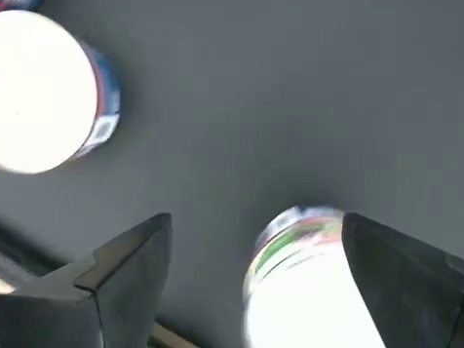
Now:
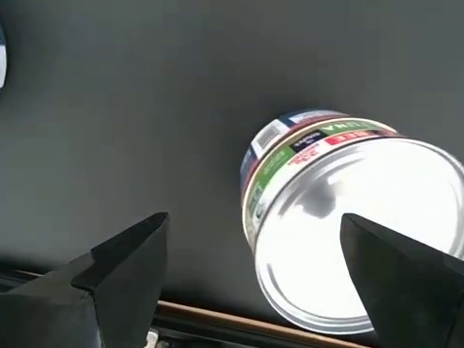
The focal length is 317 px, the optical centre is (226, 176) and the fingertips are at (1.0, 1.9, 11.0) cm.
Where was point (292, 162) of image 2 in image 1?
[296, 242]
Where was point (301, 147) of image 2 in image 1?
[305, 233]
